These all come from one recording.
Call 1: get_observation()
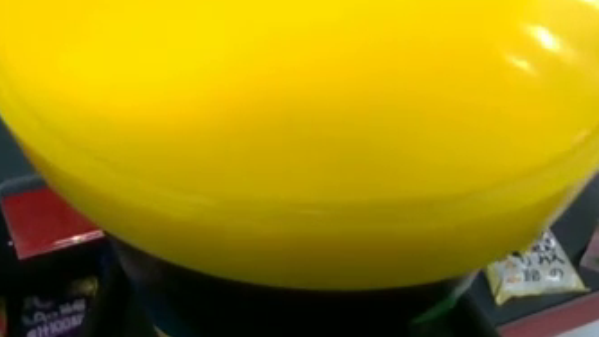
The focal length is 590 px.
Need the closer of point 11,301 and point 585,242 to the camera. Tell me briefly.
Looks like point 11,301.
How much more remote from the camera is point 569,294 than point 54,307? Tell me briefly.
4.8 inches.
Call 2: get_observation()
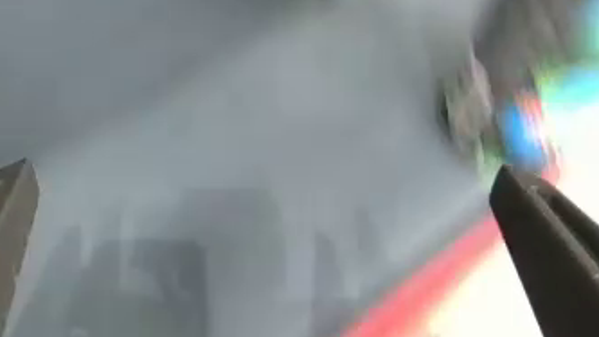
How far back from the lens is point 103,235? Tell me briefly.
Roughly 9.4 inches.
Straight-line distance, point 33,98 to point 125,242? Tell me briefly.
They're about 3.7 inches apart.
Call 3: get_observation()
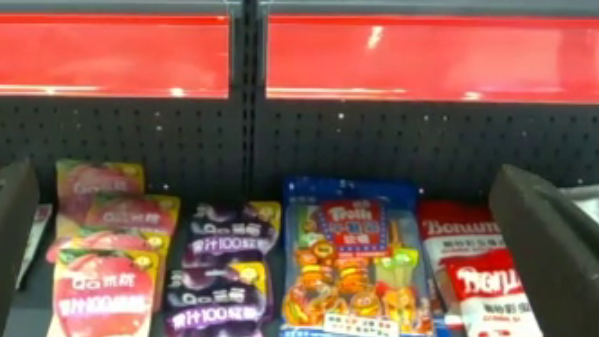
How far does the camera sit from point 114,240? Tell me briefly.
25.3 inches.
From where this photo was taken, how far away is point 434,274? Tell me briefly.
That's 26.3 inches.
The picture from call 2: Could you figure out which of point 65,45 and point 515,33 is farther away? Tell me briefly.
Point 65,45 is the more distant one.
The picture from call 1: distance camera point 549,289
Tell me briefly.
32.8 inches.
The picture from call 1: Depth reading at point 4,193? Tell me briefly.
Looks like 13.2 inches.
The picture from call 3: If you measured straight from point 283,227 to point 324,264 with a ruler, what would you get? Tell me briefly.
Close to 2.8 inches.
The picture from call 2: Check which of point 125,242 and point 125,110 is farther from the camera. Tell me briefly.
The more distant is point 125,110.
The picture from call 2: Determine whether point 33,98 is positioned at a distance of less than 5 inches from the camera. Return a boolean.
false
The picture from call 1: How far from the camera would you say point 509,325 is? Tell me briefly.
Depth: 31.1 inches.
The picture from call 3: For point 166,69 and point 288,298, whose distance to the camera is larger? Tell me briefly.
That's point 288,298.
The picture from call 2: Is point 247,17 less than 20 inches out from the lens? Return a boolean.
true
